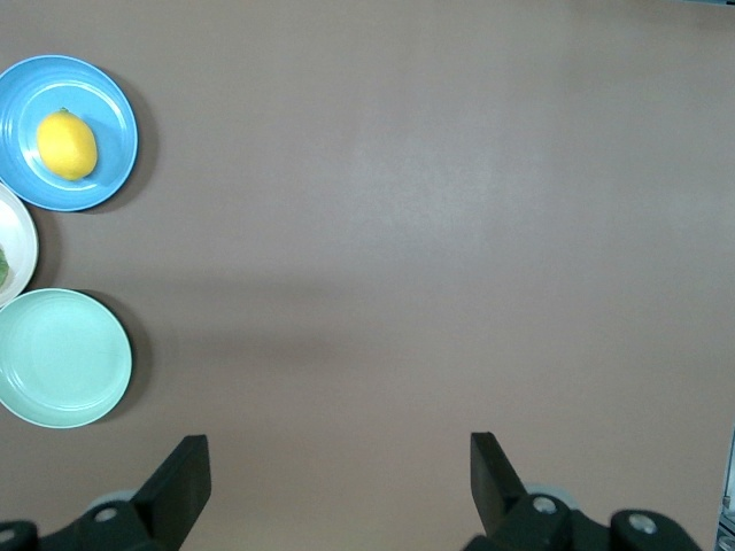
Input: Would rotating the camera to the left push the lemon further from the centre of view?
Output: No.
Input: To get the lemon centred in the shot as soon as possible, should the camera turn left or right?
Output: Left.
